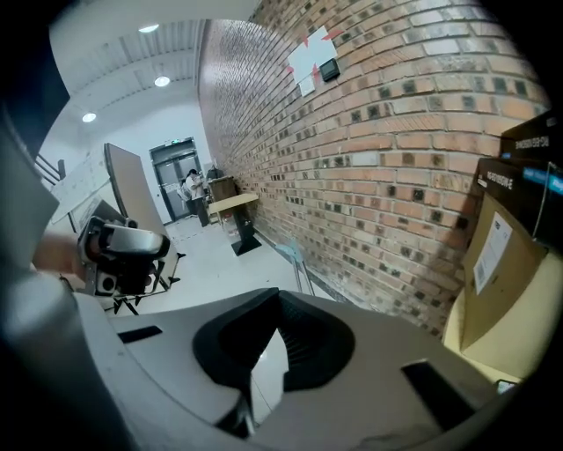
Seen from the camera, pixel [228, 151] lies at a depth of 2169 millimetres.
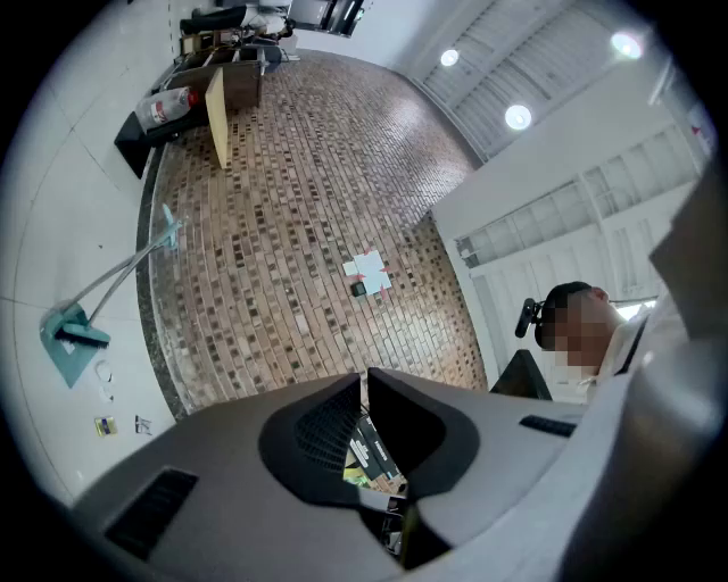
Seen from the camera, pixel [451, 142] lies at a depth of 2516 millimetres.
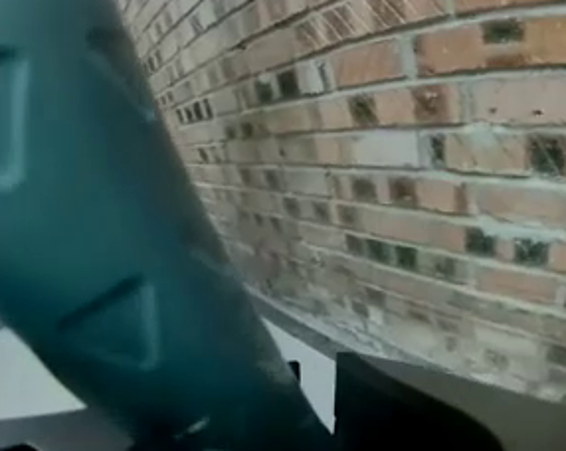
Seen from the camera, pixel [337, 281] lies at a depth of 645 millimetres.
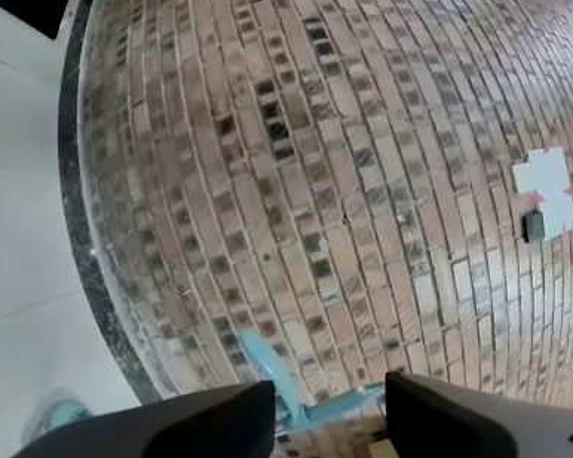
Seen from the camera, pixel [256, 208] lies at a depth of 554 millimetres.
